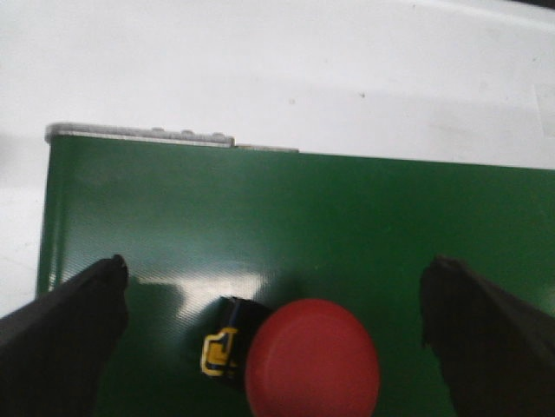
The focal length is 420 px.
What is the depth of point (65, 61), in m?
0.259
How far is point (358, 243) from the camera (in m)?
0.205
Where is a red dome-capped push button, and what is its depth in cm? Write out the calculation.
Pixel: (313, 358)
Endpoints: (247, 357), (376, 357)
Apparent span = 376 - 247 = 129 px
Actual span: about 3.8 cm
Distance = focal length * actual span / apparent span = 420 * 3.8 / 129 = 12.4 cm
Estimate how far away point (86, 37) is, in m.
0.266
